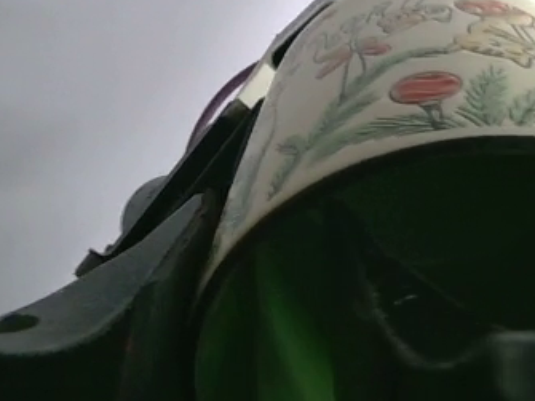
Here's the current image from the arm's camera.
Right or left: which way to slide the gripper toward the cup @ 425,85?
The lateral correction needed for the cup @ 425,85 is to the right.

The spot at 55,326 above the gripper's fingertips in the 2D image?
No.

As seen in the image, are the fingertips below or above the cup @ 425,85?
The fingertips appear below the cup @ 425,85 in the image.

